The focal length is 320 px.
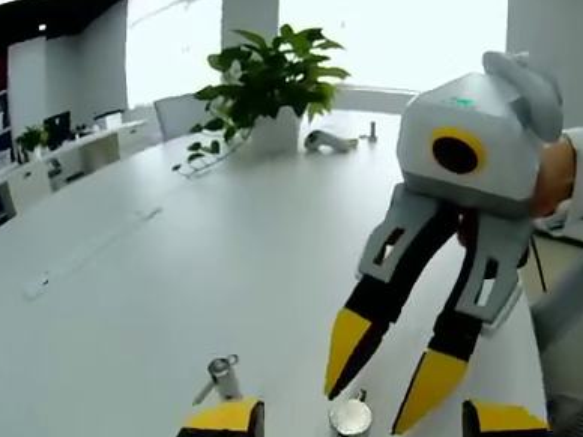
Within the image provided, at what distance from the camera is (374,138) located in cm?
100.6

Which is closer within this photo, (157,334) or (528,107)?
(528,107)

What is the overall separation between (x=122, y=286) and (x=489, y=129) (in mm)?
384

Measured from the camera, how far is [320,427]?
0.17 meters

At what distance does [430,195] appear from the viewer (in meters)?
0.17

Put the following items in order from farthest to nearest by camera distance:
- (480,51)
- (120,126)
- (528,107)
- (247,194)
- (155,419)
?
(120,126), (480,51), (247,194), (155,419), (528,107)

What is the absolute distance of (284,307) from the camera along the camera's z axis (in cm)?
29.3

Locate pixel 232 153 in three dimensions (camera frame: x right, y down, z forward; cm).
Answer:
(-17.6, -18.9, 90.5)

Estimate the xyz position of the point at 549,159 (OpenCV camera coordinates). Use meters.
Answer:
(0.166, -0.047, 0.157)

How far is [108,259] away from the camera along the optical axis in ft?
1.32

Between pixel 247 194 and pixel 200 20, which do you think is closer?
pixel 247 194

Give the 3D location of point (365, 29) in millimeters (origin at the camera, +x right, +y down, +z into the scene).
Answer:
(487, -1498, 2114)

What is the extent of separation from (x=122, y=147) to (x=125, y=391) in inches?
123.05

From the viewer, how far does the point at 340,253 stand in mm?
376

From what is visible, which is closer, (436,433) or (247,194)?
(436,433)

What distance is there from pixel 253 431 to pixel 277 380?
0.14 metres

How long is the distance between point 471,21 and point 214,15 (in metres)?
2.39

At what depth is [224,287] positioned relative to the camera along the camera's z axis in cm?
32.6

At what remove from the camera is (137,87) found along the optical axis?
11.848 ft

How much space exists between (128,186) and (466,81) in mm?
761

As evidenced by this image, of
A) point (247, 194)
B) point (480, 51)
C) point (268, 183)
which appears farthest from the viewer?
point (480, 51)

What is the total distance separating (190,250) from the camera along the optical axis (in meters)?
0.41

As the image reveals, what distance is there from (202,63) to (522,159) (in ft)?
11.51
